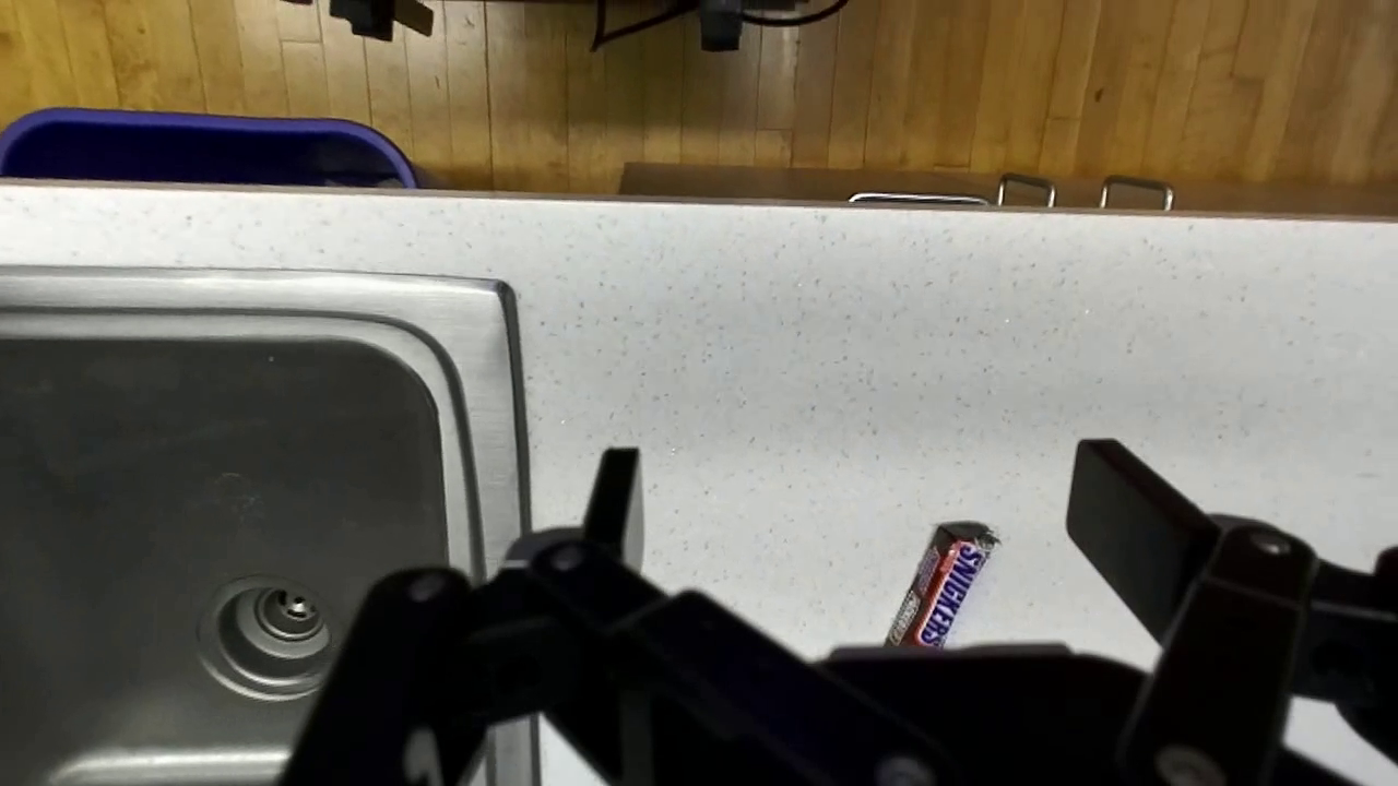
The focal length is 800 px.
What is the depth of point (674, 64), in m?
1.210
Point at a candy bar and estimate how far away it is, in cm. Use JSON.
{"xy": [943, 591], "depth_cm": 49.2}
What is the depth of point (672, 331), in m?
0.449
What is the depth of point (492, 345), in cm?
44.0
